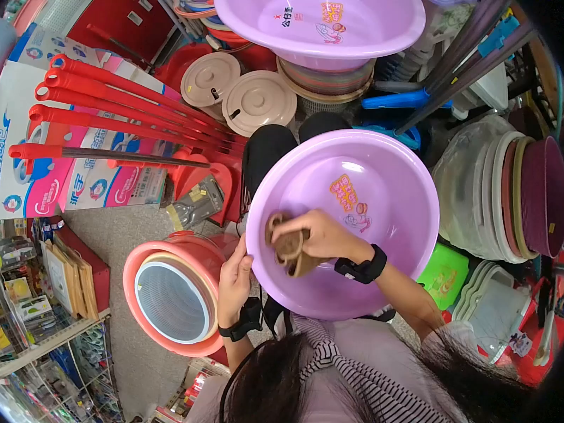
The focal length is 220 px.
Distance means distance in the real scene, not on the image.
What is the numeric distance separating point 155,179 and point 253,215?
0.701m

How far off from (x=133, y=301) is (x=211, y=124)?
60.8cm

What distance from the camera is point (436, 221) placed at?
294mm

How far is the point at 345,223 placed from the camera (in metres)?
0.421

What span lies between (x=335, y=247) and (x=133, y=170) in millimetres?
675

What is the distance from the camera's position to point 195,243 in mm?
568

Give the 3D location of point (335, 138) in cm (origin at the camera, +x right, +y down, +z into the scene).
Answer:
(7.3, -9.8, 27.4)

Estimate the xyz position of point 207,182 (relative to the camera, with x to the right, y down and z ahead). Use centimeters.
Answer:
(-29.5, -11.5, 82.2)

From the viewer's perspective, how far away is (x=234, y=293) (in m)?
0.313

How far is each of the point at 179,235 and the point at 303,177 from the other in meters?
0.404

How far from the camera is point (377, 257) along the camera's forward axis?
299mm

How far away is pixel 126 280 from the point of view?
0.475 m

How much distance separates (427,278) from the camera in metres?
0.552

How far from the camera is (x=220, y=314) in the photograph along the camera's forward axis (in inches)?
12.46

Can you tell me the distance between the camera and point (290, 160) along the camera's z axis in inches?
11.17

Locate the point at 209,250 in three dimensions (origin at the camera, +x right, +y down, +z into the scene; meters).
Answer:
(-0.196, 0.107, 0.563)

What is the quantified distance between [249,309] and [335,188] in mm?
275

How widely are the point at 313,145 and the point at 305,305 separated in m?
0.272
